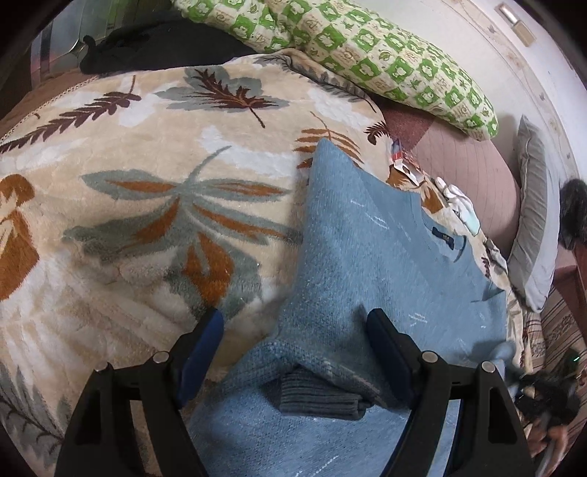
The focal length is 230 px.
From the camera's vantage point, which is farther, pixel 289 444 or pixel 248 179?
pixel 248 179

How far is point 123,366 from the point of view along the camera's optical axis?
7.9 centimetres

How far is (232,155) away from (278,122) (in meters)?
0.095

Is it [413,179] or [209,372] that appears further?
[413,179]

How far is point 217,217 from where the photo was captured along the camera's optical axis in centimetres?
14.9

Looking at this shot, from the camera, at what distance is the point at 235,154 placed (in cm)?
18.4

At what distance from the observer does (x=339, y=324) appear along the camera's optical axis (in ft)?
0.354

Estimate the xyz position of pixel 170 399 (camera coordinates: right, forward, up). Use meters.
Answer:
(-0.038, 0.051, -0.046)

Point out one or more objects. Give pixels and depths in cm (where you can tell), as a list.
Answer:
- green-and-white patterned pillow (385, 59)
- grey ribbed cuff (319, 396): 8.7 cm
- light blue knit sweater (371, 257)
- grey pillow (536, 220)
- leaf-patterned blanket (147, 191): 13.3 cm

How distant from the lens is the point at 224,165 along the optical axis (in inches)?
6.80

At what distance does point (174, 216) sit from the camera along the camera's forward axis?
0.135 meters

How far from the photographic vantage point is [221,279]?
0.131 m

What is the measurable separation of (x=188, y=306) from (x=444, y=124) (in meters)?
0.559

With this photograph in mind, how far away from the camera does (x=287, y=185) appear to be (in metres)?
0.194

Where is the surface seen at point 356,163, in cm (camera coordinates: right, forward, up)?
(8.2, 27.1, 11.6)

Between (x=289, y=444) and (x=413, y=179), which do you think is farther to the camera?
(x=413, y=179)

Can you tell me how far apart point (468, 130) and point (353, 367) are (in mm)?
521

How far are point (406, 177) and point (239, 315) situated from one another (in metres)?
0.360
